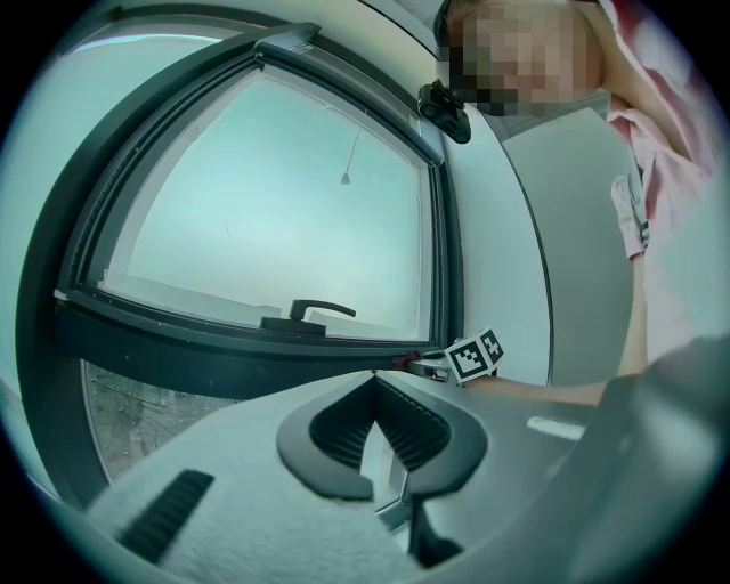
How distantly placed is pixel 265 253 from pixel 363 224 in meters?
0.26

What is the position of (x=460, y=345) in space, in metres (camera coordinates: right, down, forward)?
(0.157, 0.096, 0.266)

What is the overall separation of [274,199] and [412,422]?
1.376 feet

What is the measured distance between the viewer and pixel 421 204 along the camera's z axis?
24.67 inches

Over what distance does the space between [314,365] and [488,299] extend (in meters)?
0.51

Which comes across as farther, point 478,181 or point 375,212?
point 478,181

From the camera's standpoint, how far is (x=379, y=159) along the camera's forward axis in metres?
0.53

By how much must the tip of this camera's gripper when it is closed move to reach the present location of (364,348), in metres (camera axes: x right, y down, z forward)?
(-0.015, 0.064, 0.219)

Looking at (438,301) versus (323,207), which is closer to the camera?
(323,207)

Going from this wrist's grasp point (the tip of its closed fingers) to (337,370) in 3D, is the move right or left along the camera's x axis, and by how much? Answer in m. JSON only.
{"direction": "left", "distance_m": 0.063}

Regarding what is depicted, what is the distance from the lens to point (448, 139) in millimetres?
673

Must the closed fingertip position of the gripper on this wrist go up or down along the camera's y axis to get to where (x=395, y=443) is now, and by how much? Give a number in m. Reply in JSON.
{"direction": "down", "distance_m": 0.041}

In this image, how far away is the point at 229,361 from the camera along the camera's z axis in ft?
0.63

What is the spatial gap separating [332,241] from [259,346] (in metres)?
0.27

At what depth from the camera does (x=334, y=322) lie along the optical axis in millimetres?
372

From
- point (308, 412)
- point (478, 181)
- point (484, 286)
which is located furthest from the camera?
point (478, 181)

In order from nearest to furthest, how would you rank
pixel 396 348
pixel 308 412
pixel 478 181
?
pixel 308 412
pixel 396 348
pixel 478 181

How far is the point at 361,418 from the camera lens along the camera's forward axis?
0.09 meters

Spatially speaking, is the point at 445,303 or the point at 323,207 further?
the point at 445,303

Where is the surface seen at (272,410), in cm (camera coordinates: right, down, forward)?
(-4.2, 5.4, 6.1)

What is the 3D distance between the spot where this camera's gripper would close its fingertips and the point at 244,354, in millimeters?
210

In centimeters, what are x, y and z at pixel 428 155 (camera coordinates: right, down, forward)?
(25.1, -55.4, 59.0)

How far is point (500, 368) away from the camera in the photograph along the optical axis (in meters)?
0.39

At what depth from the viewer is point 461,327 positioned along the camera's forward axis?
48.5 centimetres

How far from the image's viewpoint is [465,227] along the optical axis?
0.56 meters

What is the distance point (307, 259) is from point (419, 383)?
32.7 centimetres

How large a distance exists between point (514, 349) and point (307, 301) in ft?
1.75
